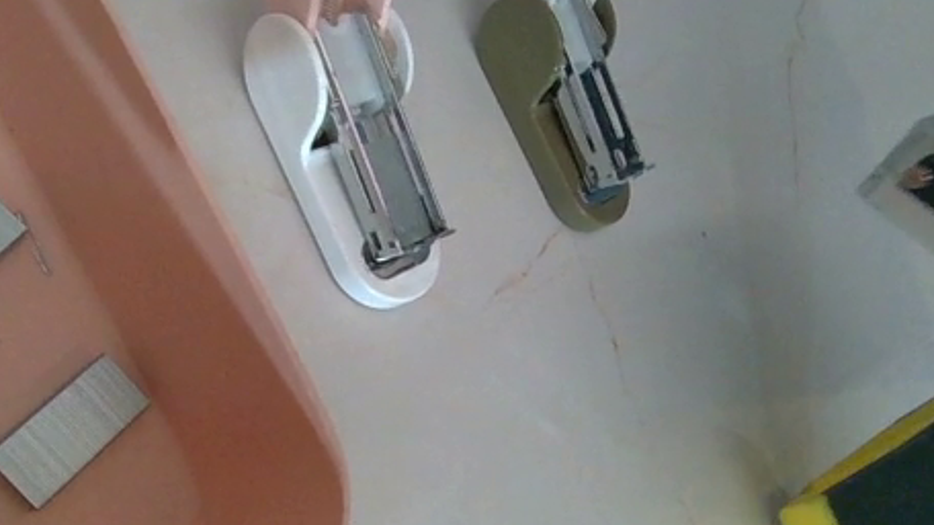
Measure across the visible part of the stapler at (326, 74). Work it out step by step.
Real size ≈ 3.5 cm
Edge pixels: (247, 79), (412, 69)
Apparent size = √((412 − 247)² + (79 − 69)²) = 165 px
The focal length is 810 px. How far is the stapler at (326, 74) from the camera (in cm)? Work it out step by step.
Distance = focal length × real size / apparent size = 810 × 3.5 / 165 = 17.2 cm
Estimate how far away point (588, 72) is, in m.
0.208
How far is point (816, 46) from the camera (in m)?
0.325
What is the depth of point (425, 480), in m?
0.181
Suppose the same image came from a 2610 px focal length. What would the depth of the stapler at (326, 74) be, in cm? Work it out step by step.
Distance = focal length × real size / apparent size = 2610 × 3.5 / 165 = 55.4 cm
